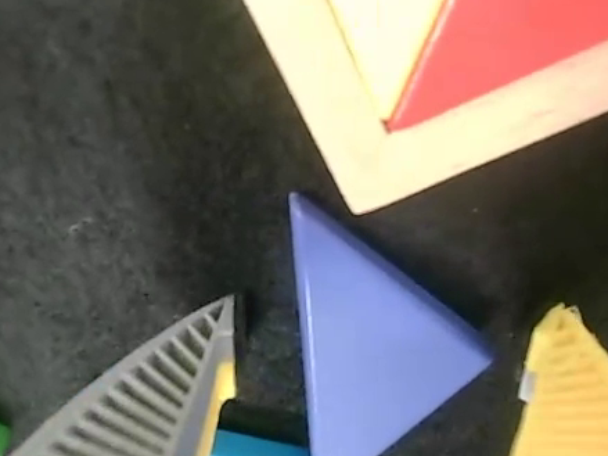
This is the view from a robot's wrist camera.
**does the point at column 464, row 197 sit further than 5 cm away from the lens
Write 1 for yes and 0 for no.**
1

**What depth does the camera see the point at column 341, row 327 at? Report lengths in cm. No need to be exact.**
11

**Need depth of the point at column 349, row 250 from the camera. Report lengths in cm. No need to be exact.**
10

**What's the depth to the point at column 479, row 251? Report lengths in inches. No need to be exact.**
4

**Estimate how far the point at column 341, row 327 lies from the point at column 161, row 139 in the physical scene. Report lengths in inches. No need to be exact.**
2

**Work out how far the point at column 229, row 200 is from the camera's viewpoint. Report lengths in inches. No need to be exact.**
4

